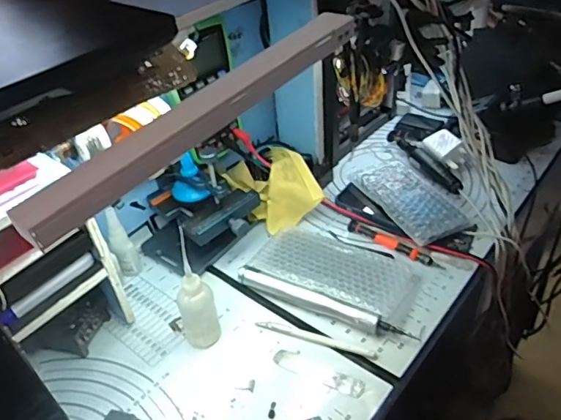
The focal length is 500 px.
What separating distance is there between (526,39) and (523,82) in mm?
74

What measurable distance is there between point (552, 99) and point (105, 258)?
0.605 m

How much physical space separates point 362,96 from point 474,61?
0.298m

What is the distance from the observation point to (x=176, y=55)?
0.458 m

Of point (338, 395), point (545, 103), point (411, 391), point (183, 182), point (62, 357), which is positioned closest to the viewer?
point (338, 395)

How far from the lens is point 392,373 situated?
0.497 metres

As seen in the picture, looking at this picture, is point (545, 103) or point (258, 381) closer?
point (258, 381)

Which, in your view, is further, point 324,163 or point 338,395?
point 324,163

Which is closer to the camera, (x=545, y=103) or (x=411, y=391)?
(x=545, y=103)

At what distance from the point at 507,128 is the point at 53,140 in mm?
627

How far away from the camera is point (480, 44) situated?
2.613ft

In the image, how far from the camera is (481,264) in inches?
23.55

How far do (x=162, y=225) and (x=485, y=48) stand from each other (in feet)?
1.860

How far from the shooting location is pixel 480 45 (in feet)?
2.615

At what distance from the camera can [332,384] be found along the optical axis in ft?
1.626

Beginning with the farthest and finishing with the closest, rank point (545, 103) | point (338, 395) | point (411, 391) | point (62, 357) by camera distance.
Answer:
point (411, 391), point (545, 103), point (62, 357), point (338, 395)

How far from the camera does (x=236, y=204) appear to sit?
614mm

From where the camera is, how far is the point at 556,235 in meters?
0.964

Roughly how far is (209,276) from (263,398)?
17.7 centimetres

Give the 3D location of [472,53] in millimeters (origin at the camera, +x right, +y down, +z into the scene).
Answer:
(314, -258, 824)

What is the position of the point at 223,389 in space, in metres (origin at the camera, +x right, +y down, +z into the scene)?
(-0.056, 0.178, 0.499)

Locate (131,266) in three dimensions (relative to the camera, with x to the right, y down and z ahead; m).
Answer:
(-0.182, 0.069, 0.615)

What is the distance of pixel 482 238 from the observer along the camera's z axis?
62.9 centimetres
